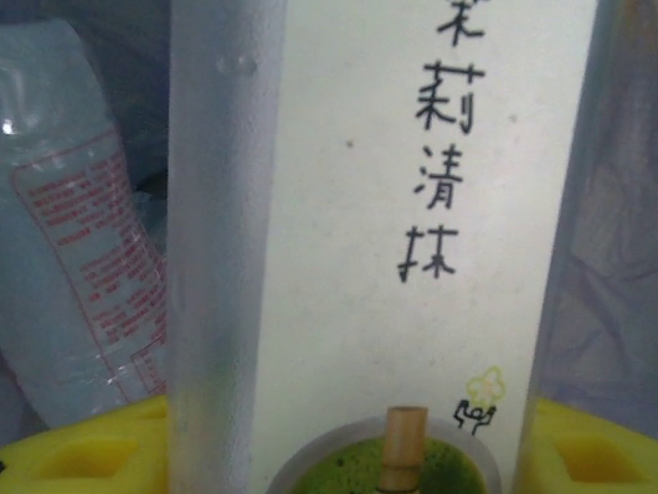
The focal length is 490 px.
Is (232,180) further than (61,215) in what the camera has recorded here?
No

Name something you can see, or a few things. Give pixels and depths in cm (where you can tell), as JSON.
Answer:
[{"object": "tall frosted bottle", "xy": [390, 186], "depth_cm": 5.2}, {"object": "clear bottle", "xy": [56, 224]}]

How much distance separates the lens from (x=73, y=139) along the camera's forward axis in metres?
0.12

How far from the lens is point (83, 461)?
0.07m

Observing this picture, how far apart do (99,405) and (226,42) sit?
0.418 feet

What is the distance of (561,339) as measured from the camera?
17.0 centimetres

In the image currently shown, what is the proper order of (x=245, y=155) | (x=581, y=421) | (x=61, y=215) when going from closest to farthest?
(x=245, y=155), (x=581, y=421), (x=61, y=215)

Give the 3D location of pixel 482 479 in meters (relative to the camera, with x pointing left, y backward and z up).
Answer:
(-0.019, -0.059, -0.028)

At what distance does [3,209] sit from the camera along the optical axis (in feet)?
0.39

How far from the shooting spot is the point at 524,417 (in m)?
0.06

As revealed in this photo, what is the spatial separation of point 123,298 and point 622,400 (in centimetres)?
16.1

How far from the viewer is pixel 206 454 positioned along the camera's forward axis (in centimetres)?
5.7

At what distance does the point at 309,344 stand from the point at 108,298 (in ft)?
0.34

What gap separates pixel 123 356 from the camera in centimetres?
14.1

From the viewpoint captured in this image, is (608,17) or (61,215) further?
(61,215)

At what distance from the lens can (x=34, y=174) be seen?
0.12m

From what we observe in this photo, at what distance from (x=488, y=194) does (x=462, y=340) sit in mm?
17

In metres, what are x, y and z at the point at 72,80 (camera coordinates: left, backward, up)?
(0.067, -0.124, 0.044)
